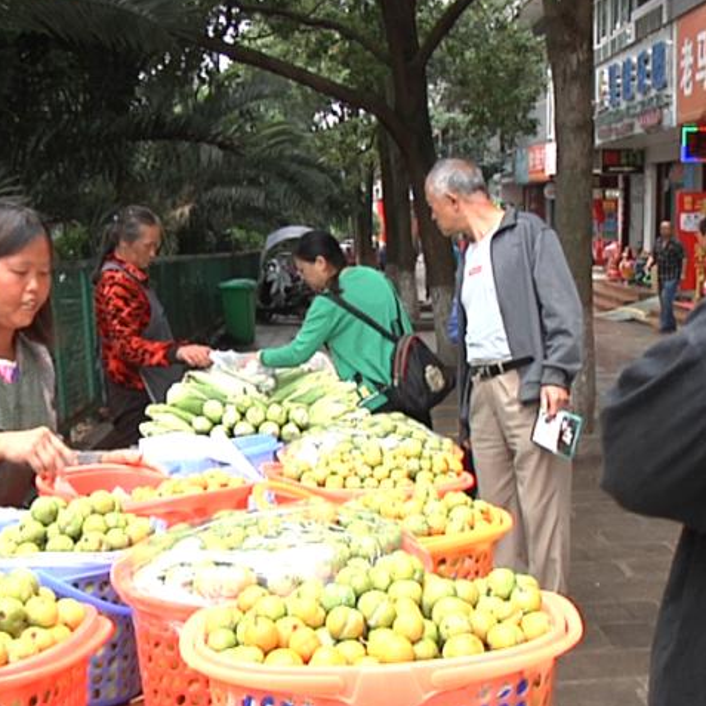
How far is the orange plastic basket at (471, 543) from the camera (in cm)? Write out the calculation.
Endpoints: (428, 563), (512, 517)
Real size ≈ 21.7 cm
Apparent size = √((512 − 428)² + (563 − 517)²) = 96 px
Focal length ≈ 1120 px
Distance from the camera = focal length × real size / apparent size = 1120 × 21.7 / 96 = 253.2 cm
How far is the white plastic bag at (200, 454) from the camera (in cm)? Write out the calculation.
Endpoints: (141, 457), (253, 465)
Real size ≈ 33.2 cm
Apparent size = √((253 − 141)² + (465 − 457)²) = 112 px
Distance from the camera = focal length × real size / apparent size = 1120 × 33.2 / 112 = 332.0 cm
